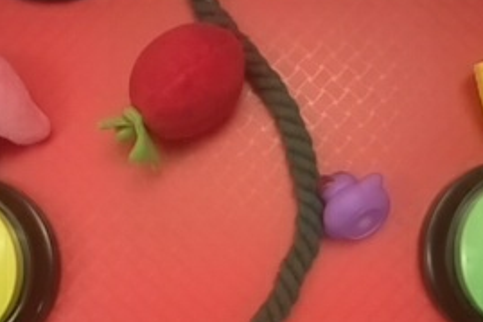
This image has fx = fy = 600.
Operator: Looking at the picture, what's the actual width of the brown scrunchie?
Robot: No brown scrunchie in view, so I can't say.
